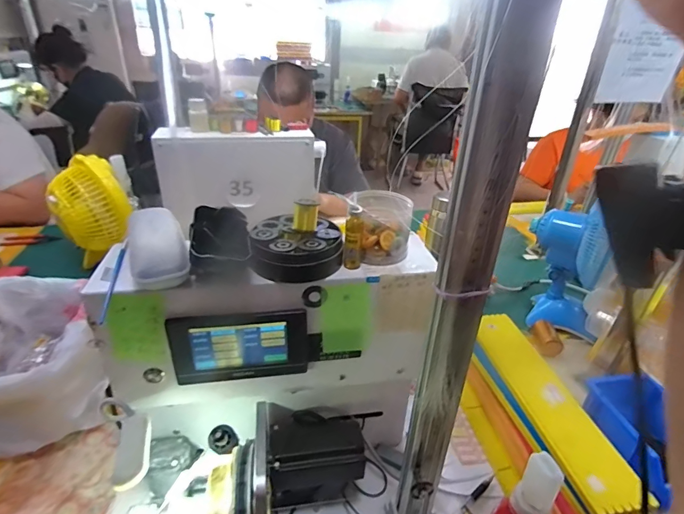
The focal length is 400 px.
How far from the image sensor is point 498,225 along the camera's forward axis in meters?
0.294

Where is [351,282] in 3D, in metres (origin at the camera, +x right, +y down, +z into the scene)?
(0.009, 0.026, 0.406)

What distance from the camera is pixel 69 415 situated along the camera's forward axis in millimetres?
649

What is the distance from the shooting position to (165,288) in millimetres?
378

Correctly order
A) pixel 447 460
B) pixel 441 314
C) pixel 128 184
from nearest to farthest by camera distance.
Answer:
1. pixel 441 314
2. pixel 447 460
3. pixel 128 184

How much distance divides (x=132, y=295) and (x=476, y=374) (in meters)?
0.566

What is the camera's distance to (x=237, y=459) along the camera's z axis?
386 millimetres

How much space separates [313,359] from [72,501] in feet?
1.502

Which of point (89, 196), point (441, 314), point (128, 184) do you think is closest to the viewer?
point (441, 314)

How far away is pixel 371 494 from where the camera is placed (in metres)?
0.544

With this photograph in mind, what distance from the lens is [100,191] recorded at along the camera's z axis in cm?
108.3

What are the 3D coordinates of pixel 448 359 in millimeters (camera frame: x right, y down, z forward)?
(93, 90, 351)

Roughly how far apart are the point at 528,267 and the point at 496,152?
3.092 ft

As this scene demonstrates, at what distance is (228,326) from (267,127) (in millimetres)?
682

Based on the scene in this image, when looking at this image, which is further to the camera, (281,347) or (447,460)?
(447,460)

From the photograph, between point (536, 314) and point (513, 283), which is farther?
point (513, 283)

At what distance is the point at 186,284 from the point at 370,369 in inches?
9.11

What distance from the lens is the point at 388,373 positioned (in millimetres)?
487

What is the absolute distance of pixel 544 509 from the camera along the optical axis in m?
0.413

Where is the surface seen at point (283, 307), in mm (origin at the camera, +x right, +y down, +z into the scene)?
(-59, 52, 409)

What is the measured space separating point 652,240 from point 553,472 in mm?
286

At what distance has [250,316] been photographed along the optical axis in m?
0.409

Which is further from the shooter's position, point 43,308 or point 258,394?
point 43,308
